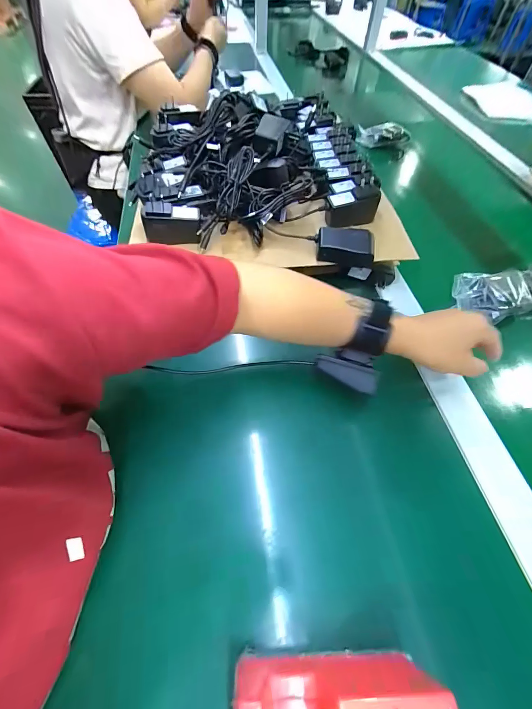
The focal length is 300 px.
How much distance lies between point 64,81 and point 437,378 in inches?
38.03

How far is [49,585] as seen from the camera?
195 millimetres

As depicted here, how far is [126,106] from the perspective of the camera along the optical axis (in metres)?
0.709

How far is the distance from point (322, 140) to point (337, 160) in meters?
0.074

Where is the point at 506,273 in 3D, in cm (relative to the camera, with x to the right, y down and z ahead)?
(35.4, -11.9, 43.8)

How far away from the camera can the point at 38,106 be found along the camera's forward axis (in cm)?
117.9

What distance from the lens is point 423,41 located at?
4.051 ft

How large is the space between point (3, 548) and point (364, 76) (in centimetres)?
154.3

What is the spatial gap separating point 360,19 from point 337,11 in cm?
12.6

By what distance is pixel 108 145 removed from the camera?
768mm

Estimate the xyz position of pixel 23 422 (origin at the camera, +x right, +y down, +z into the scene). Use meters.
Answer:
(-0.127, 0.036, 0.156)

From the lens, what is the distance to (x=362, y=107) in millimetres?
1113

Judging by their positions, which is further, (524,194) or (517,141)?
(517,141)

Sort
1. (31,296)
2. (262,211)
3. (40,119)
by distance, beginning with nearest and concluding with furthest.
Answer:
1. (31,296)
2. (262,211)
3. (40,119)

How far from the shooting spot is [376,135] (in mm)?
710

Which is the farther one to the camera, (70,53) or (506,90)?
(506,90)

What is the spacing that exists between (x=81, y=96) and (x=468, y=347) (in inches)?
37.26

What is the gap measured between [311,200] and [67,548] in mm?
486

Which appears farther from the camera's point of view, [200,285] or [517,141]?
[517,141]

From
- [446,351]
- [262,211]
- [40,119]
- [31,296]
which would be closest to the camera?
[31,296]

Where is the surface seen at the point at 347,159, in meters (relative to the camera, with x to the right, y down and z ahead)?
(0.122, -0.292, 0.444)

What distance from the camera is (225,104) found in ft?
1.270

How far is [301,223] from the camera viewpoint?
426 millimetres
